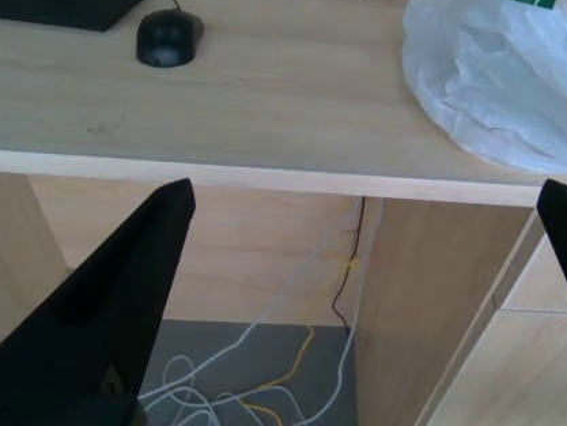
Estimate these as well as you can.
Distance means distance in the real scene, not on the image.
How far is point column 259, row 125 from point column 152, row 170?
8.2 cm

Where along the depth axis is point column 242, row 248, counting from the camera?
102.1 cm

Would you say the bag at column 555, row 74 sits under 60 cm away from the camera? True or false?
true

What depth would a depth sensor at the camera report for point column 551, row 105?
27.0 cm

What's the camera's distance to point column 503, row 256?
37.5 cm

